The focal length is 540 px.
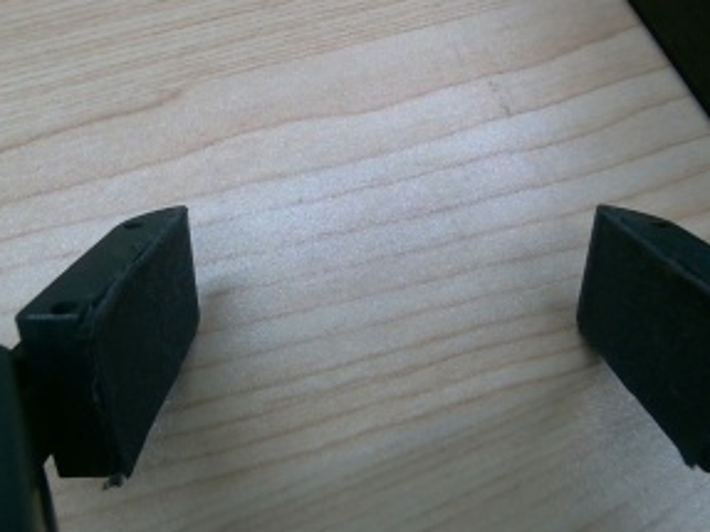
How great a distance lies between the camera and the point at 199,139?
0.385 ft

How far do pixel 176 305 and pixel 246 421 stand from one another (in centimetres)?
2.7

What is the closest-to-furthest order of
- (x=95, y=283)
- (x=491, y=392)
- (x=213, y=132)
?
(x=95, y=283) < (x=491, y=392) < (x=213, y=132)

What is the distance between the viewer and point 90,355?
2.37 inches

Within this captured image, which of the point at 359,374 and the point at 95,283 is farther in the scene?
the point at 359,374

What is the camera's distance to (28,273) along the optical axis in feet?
0.346

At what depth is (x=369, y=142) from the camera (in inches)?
4.62

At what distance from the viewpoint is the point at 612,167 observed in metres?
0.115

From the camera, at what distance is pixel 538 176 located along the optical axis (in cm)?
11.4

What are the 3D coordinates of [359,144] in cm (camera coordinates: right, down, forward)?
(0.1, -2.7, 11.7)

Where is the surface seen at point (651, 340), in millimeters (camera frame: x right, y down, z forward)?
(43, 11, 78)

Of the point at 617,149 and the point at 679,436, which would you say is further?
the point at 617,149

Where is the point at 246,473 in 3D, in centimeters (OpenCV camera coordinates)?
(-1.9, 3.6, 9.3)

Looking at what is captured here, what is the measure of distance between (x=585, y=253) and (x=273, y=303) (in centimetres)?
6.3

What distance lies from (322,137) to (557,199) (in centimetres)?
5.2

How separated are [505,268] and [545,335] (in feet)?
0.049

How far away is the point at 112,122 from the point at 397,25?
70mm

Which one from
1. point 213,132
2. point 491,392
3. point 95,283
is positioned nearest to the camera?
point 95,283

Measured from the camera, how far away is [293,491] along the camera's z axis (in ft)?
0.301

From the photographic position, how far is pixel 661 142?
0.118 metres

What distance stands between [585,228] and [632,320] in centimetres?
3.3

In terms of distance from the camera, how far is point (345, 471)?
9.3 centimetres

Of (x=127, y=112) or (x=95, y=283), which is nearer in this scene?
(x=95, y=283)
